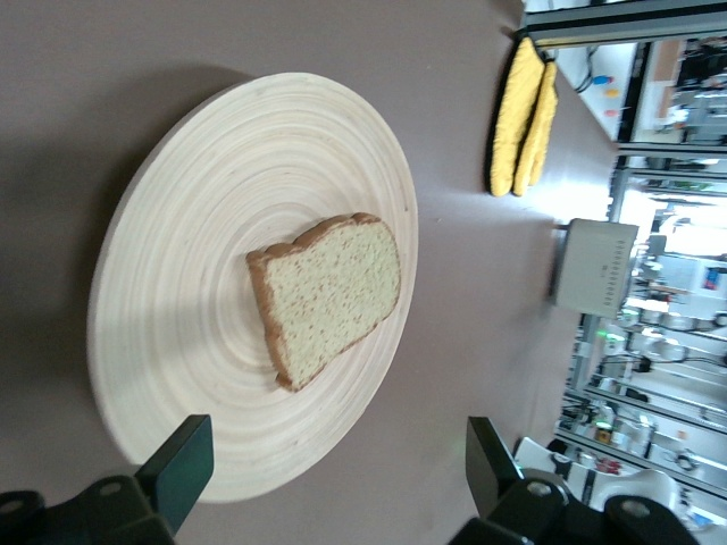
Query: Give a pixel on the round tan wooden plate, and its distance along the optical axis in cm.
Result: (170, 283), 25cm
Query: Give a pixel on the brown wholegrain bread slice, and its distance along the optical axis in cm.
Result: (327, 293), 36cm
